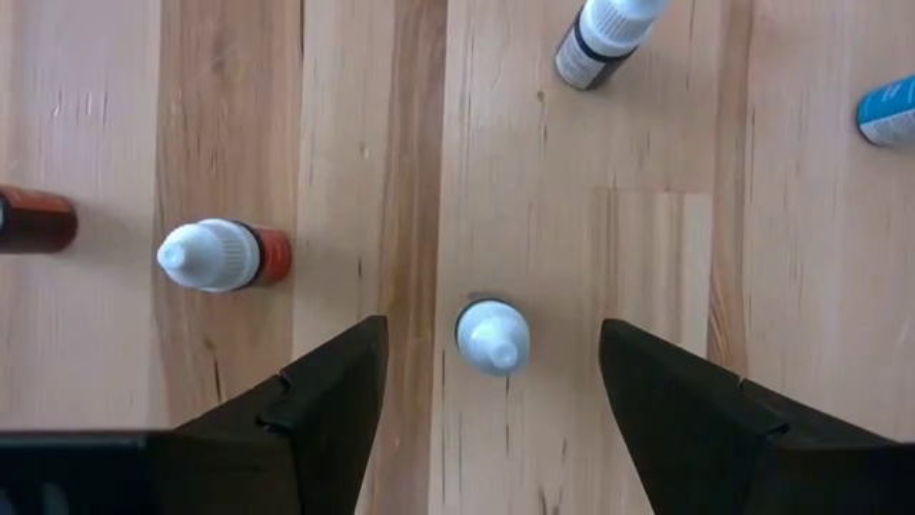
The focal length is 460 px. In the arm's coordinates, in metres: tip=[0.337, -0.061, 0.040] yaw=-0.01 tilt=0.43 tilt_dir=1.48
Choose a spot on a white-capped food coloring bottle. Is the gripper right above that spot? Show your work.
White-capped food coloring bottle: pixel (492, 339)
Spot straight below the gripper: (503, 342)
Offset right in the picture ≈ -0.003 m
Offset up in the picture ≈ 0.001 m
Picture right, in the arm's axes = (cos(yaw), sin(yaw)) = (cos(-0.01), sin(-0.01)) = (1.000, -0.010)
Picture up, in the arm's axes = (-sin(yaw), cos(yaw)) = (0.010, 1.000)
Move = offset right * picture right + offset up * picture up = -0.003 * (1.000, -0.010) + 0.001 * (0.010, 1.000) = (-0.003, 0.001) m
Goal = tip + move = (0.337, -0.061) + (-0.003, 0.001) = (0.334, -0.060) m
Length of the move = sqrt((-0.003)^2 + 0.001^2) = 0.003 m
Lined up (within 0.02 m)? 0.003 < 0.02, so yes
